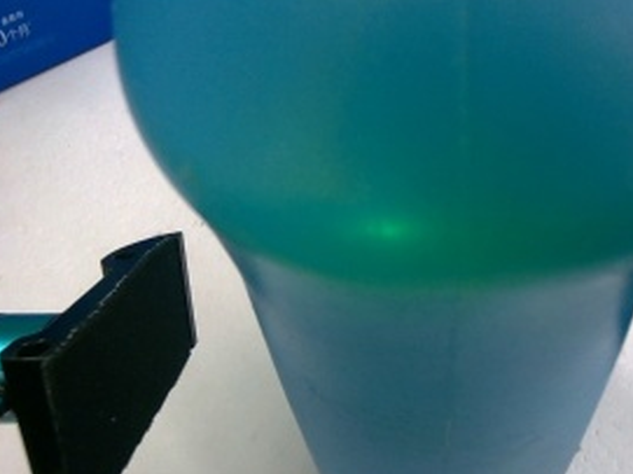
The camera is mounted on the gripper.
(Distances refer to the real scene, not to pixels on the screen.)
**Question:** Please compute the straight-line distance between the spot at pixel (x=59, y=423) and the spot at pixel (x=141, y=330). Tell me briefly.
**Answer:** 22 mm or so.

**Question:** Find out if the spot at pixel (x=22, y=120) is farther than 430 mm from the camera
(Y/N)
**Answer:** N

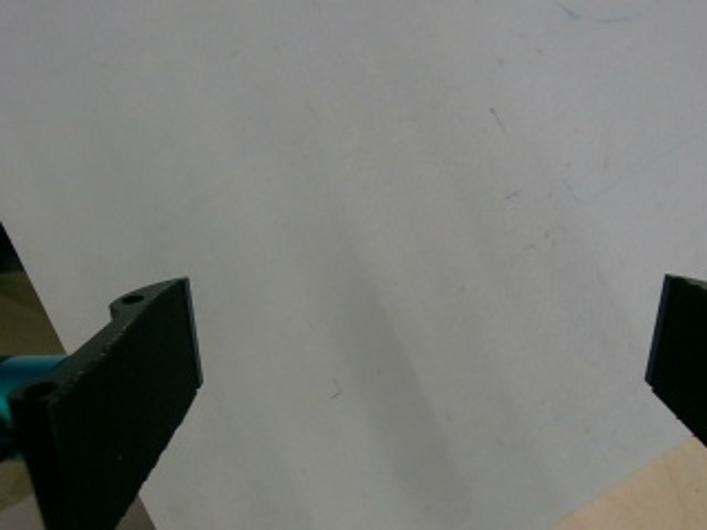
**Question:** Please compute the straight-line distance between the spot at pixel (x=43, y=162) and the spot at pixel (x=213, y=480). Tell me briefly.
**Answer:** 173 mm or so.

**Question:** Find out if the spot at pixel (x=23, y=177) is farther than 370 mm from the camera
(Y/N)
**Answer:** N

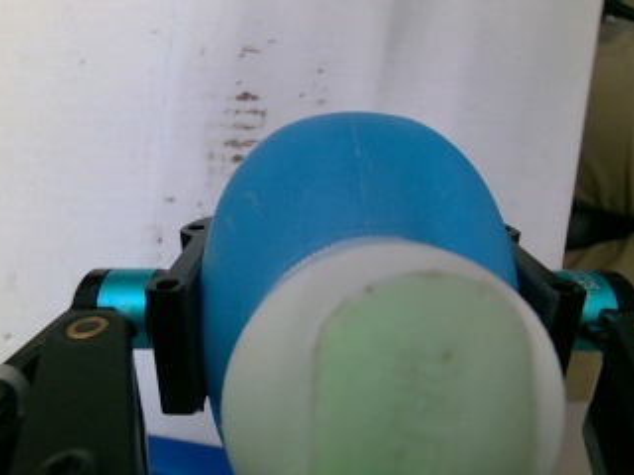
**Question:** Please compute the straight-line distance between the spot at pixel (x=327, y=236) and the spot at pixel (x=488, y=297). Tell me briefly.
**Answer:** 28 mm or so.

**Question:** Find out if the spot at pixel (x=82, y=56) is farther than 800 mm from the camera
(Y/N)
**Answer:** N

